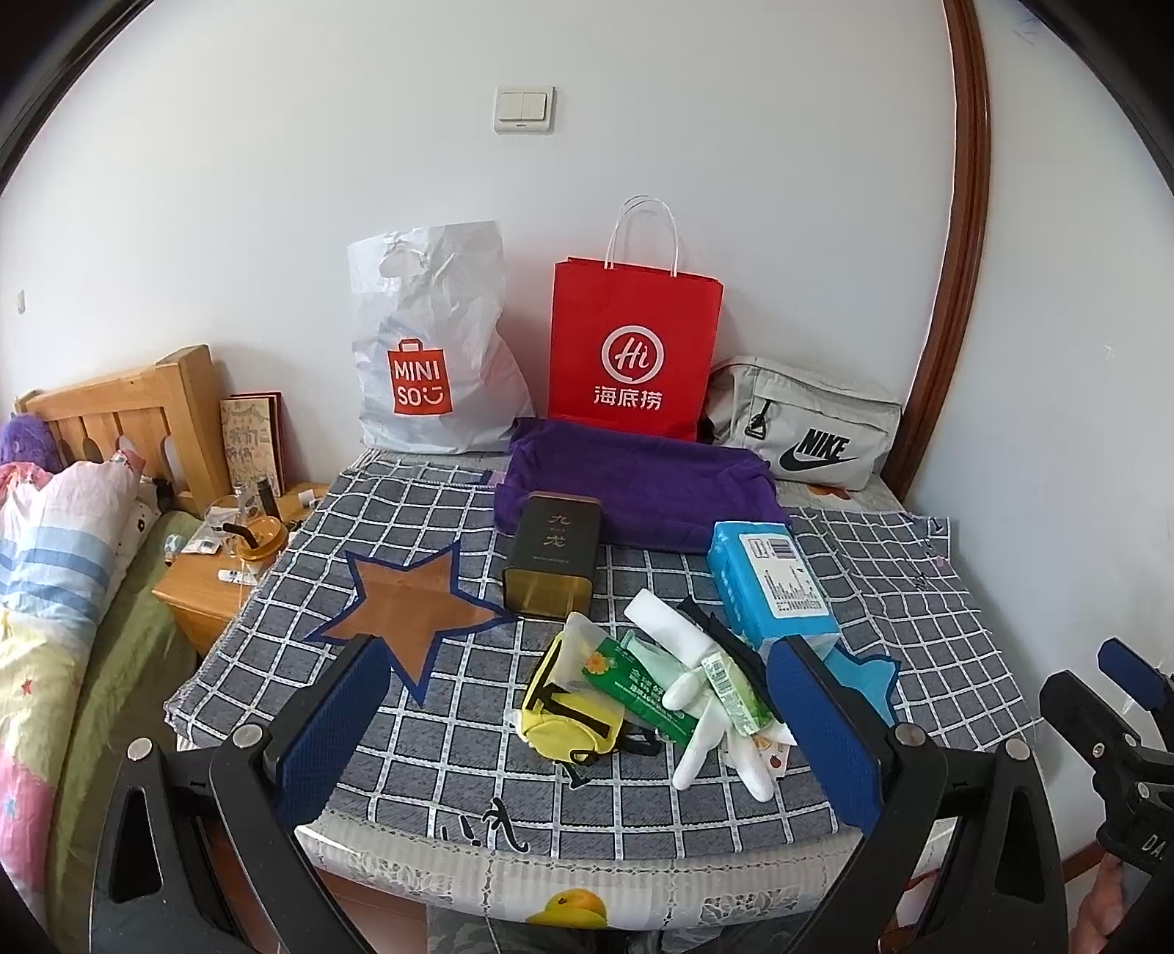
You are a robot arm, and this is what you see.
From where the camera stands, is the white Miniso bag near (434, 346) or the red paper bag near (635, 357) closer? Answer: The white Miniso bag.
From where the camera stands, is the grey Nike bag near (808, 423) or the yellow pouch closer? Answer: The yellow pouch.
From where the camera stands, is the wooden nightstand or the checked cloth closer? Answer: The checked cloth.
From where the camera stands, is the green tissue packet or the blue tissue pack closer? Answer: The green tissue packet.
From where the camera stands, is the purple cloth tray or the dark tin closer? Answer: The dark tin.
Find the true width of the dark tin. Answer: 3.1 inches.
